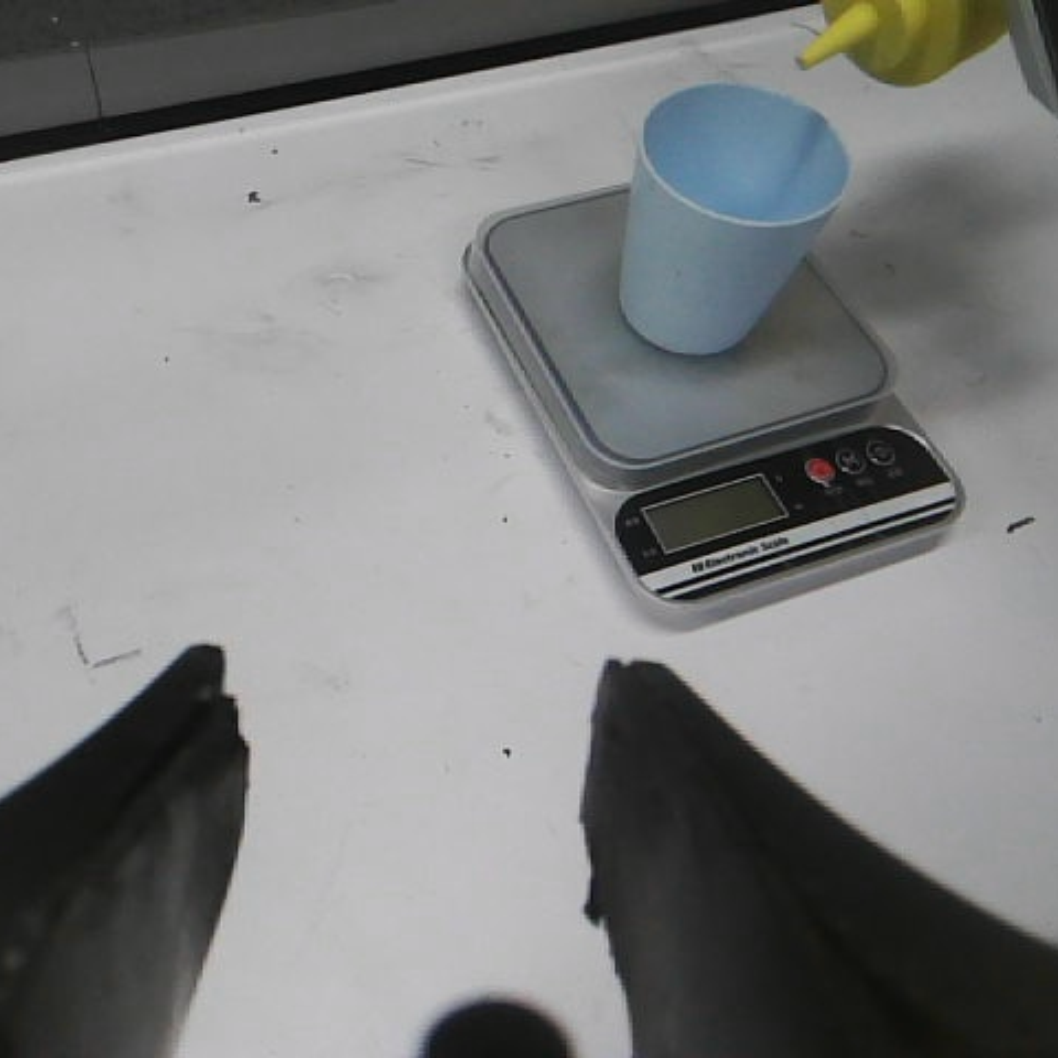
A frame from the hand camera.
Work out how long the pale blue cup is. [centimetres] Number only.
10.0
